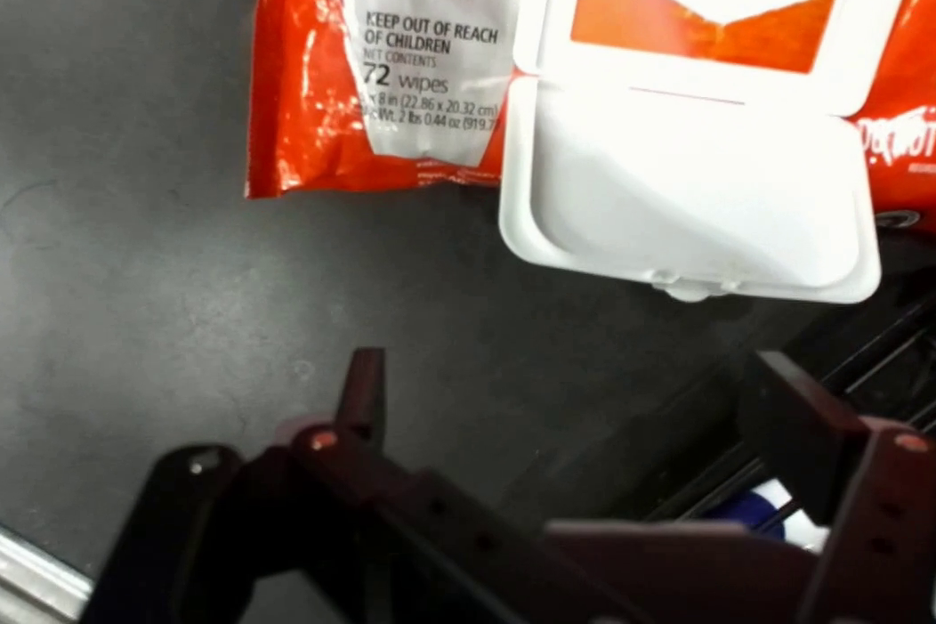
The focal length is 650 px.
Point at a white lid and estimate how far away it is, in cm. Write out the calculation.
Location: (680, 193)
Edges: (504, 175), (873, 222)
Apparent size = sqrt((873 - 504)**2 + (222 - 175)**2) = 372 px
Actual size ~ 10.6 cm
Depth = focal length * actual size / apparent size = 650 * 10.6 / 372 = 18.5 cm
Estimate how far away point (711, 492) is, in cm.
25.0
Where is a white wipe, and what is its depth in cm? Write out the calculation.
Location: (431, 30)
Edges: (355, 74), (511, 74)
Apparent size = 511 - 355 = 156 px
Actual size ~ 4.7 cm
Depth = focal length * actual size / apparent size = 650 * 4.7 / 156 = 19.6 cm
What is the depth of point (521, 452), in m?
0.280
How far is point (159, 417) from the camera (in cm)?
27.5
